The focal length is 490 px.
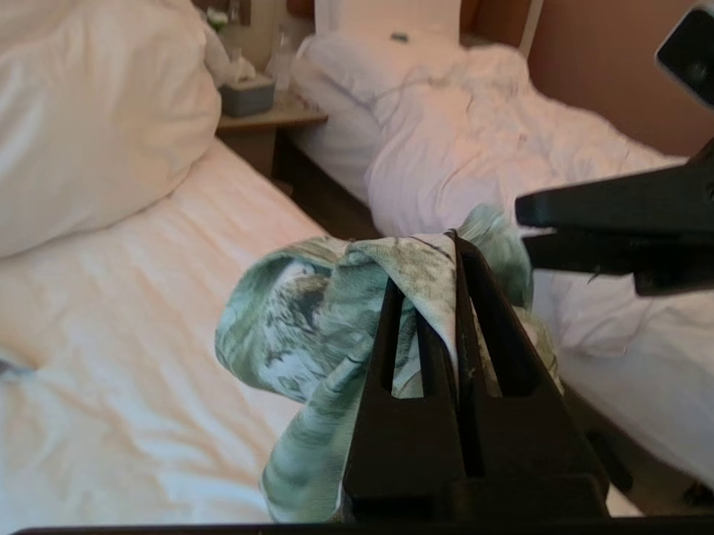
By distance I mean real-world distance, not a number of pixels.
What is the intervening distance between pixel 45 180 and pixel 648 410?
116.3 cm

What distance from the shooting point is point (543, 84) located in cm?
240.5

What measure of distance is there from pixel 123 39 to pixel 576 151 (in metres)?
1.02

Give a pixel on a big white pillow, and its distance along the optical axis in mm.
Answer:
(27, 126), 660 mm

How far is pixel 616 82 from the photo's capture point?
2155 millimetres

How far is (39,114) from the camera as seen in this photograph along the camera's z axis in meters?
0.67

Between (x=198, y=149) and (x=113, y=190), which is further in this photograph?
(x=198, y=149)

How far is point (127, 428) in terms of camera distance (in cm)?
54.3

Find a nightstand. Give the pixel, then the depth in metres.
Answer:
[266,119], 1.500 metres

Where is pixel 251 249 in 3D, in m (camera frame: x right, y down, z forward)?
(-0.178, -0.031, 0.831)

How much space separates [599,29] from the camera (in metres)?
2.12

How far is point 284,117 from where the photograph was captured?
5.036 ft

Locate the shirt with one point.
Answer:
(303, 311)

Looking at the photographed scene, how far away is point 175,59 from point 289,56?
0.80 metres

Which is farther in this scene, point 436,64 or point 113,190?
point 436,64

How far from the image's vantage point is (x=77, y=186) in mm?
724

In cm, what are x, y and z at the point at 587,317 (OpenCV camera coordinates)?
(47.7, 10.3, 95.1)

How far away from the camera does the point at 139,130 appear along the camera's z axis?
824 mm

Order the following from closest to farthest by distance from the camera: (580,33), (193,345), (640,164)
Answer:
(193,345) → (640,164) → (580,33)

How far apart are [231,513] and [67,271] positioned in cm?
44.2
